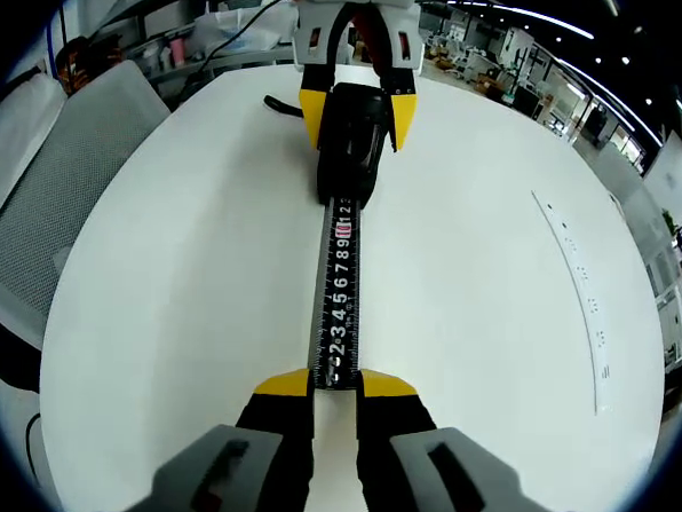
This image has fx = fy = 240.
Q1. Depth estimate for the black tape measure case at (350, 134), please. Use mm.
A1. about 149mm

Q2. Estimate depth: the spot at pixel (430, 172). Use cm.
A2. about 23.7cm

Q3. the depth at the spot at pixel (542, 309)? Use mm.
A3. about 161mm

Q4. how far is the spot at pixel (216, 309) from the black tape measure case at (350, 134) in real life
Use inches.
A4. about 5.7in

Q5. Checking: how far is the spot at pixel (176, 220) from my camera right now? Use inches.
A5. about 6.9in

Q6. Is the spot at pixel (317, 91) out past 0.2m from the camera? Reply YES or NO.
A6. NO

